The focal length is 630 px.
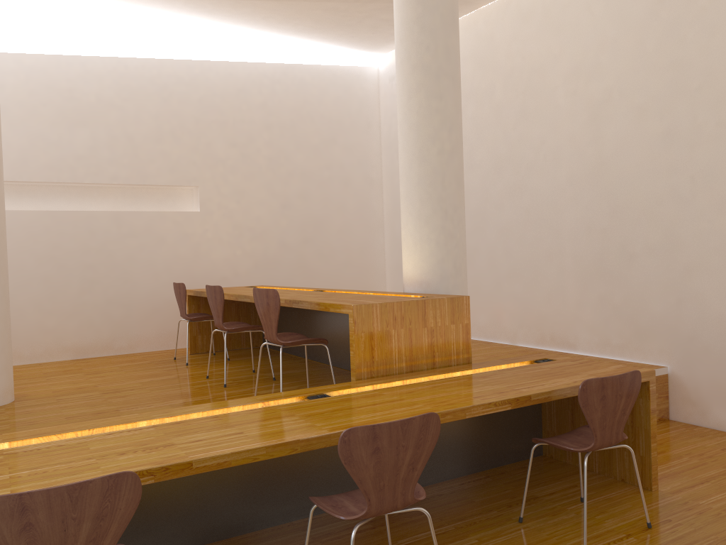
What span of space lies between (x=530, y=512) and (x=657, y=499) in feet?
2.12

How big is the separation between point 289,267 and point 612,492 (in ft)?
14.7

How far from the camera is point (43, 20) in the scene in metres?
5.83

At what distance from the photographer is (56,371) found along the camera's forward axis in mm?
5197

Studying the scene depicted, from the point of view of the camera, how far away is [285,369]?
16.1ft

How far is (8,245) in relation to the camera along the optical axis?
5581mm

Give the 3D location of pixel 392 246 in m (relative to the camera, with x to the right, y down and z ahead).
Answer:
(0.35, -0.31, 7.44)

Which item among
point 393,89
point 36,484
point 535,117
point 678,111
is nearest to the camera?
point 36,484

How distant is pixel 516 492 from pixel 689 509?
784 mm

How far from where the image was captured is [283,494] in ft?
9.55

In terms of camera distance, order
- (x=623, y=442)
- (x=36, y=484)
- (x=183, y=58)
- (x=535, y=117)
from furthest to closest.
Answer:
(x=183, y=58)
(x=535, y=117)
(x=623, y=442)
(x=36, y=484)

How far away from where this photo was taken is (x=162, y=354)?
19.6ft

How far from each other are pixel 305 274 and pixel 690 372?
13.2 ft

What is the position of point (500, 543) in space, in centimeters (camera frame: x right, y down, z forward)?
(58, 114, 264)

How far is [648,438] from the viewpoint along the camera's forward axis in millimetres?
3147

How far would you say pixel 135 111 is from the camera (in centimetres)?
612

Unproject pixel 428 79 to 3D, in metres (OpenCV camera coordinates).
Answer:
(0.41, -1.22, 3.98)

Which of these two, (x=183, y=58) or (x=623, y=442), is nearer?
(x=623, y=442)

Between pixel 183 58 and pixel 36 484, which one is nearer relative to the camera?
pixel 36 484

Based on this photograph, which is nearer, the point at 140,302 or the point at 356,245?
the point at 140,302

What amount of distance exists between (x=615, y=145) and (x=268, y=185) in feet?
11.8

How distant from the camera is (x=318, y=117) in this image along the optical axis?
7133 millimetres

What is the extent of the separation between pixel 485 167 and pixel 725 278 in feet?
8.15
